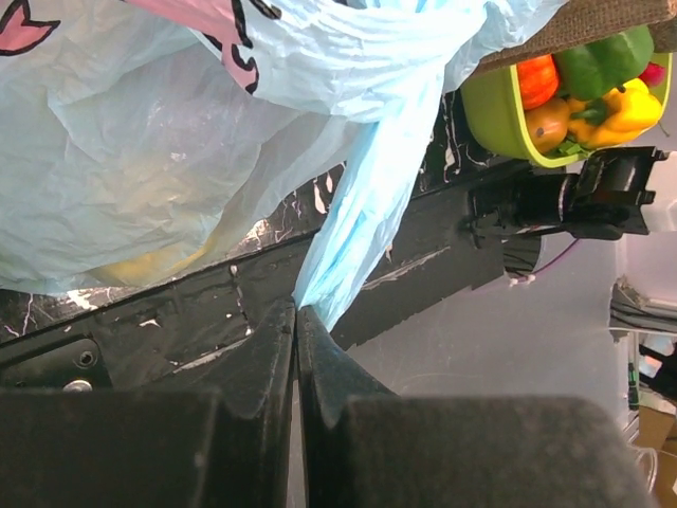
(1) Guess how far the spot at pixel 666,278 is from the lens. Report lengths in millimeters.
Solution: around 764 millimeters
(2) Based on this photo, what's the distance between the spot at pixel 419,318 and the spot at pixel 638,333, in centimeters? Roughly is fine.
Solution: around 55 centimeters
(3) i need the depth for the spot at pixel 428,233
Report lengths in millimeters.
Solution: around 496 millimeters
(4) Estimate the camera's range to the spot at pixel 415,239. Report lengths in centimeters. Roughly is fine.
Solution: around 48 centimeters
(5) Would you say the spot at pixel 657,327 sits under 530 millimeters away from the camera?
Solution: no
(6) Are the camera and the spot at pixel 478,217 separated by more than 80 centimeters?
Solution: no
